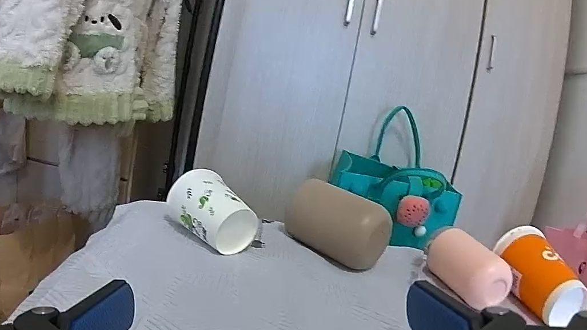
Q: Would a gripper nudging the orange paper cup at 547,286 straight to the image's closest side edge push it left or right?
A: Right
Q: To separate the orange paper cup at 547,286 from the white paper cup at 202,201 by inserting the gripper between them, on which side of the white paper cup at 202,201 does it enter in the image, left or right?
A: Right
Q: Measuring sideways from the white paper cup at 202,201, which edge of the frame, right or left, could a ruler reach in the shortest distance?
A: Left
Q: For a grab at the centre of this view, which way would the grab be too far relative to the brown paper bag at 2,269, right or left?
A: Right
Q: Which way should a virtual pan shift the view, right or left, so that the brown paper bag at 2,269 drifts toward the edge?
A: Right
